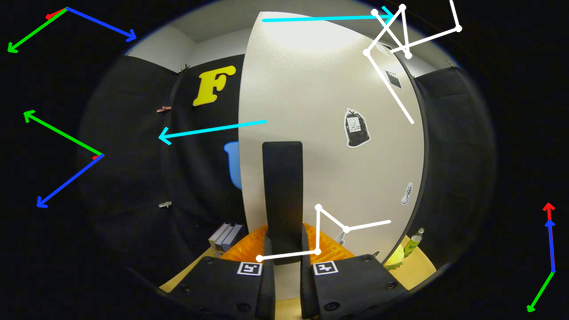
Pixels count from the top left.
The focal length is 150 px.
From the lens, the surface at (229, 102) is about 0.677 metres away.
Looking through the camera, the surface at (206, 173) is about 0.718 metres away.
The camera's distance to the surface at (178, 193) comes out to 0.704 metres.
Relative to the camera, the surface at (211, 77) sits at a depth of 0.654 metres.
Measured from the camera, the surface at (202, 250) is 0.752 metres away.
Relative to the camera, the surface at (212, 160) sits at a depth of 0.712 metres.
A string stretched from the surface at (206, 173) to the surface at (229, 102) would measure 0.461 metres.
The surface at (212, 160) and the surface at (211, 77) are 0.609 metres apart.
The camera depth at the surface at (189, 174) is 0.709 metres.
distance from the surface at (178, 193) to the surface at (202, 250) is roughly 0.526 metres
